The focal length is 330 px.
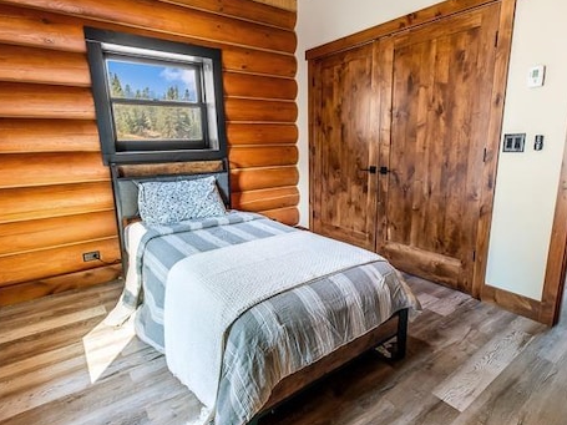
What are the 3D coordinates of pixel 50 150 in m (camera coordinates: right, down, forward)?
(-1.73, -0.47, 2.49)

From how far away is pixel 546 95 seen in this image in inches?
76.0

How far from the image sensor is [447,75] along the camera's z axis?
237 centimetres

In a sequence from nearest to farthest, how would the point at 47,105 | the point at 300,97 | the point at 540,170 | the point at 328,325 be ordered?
the point at 328,325
the point at 540,170
the point at 47,105
the point at 300,97

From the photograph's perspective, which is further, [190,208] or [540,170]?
[190,208]

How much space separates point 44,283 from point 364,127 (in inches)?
119

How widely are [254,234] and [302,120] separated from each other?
6.87 feet

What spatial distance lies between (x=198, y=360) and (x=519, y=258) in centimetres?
215

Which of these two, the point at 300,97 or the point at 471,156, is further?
the point at 300,97

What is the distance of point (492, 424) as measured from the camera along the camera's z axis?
4.56 feet

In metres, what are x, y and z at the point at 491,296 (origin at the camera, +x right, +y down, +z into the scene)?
(1.53, 0.61, 2.36)

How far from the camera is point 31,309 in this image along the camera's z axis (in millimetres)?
2464

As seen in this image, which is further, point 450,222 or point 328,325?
point 450,222

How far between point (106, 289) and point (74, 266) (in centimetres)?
33

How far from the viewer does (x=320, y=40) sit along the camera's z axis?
11.1 ft

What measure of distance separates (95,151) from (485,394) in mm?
3038

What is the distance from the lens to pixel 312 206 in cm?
394

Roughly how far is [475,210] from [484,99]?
782mm

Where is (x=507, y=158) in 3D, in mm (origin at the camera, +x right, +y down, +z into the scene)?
(1515, -362, 2156)

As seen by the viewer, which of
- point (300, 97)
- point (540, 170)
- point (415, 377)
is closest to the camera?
point (415, 377)

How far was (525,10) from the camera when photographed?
195 centimetres

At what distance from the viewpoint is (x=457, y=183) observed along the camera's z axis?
2449 mm

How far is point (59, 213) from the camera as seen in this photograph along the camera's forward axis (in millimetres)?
2615
